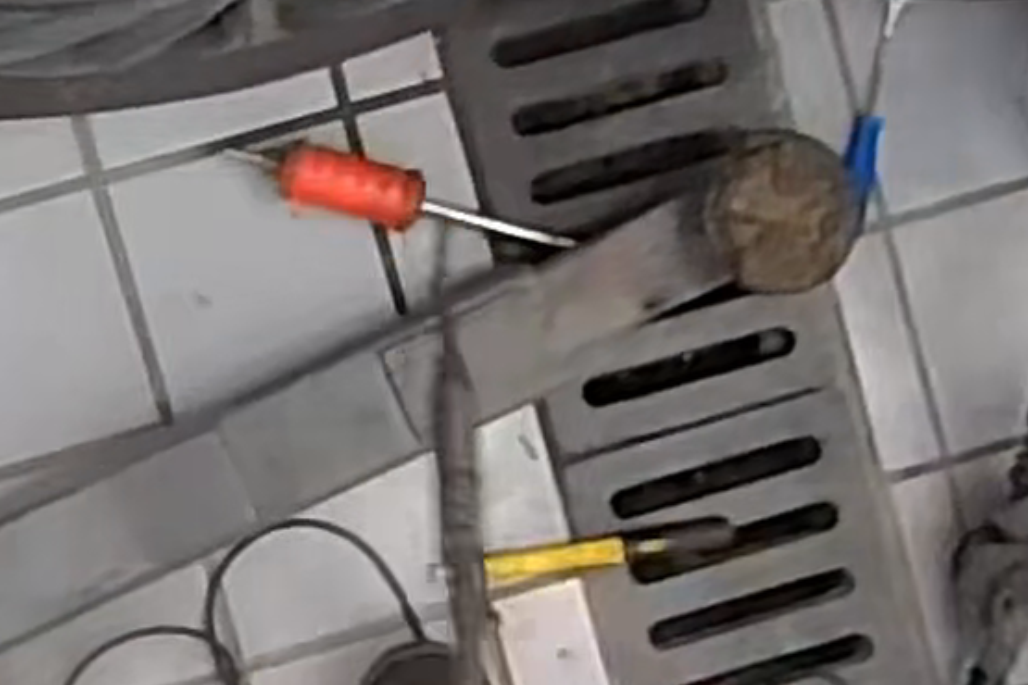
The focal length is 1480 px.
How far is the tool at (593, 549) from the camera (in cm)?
121.9
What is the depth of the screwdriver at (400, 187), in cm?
118.3
